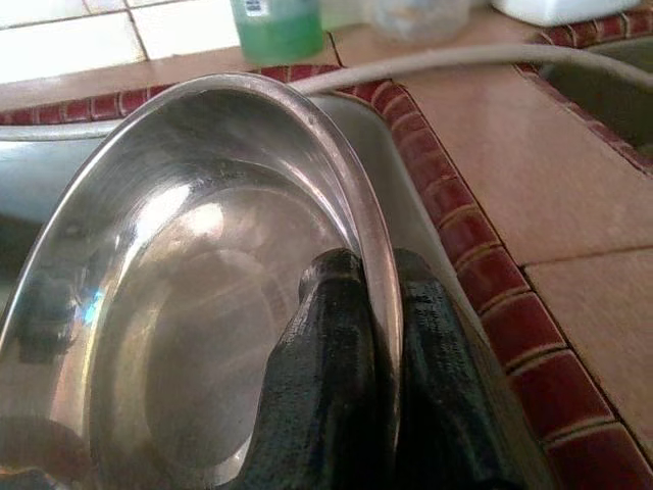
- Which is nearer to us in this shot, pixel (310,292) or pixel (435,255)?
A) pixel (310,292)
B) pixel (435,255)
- A
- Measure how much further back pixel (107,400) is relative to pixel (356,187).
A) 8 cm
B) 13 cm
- A
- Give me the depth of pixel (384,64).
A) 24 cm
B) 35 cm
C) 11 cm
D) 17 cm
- A
